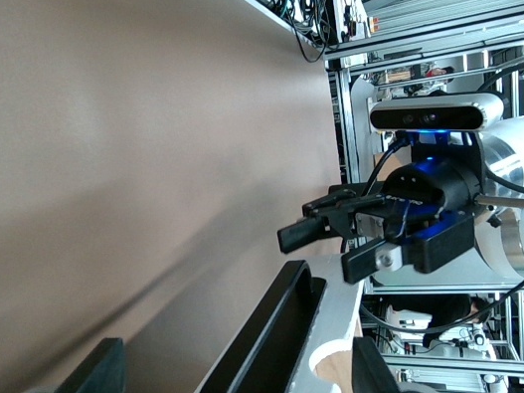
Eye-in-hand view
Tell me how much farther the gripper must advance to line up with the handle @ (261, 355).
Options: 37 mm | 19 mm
37 mm

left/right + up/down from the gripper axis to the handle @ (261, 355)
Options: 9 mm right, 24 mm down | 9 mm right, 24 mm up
9 mm right, 24 mm down

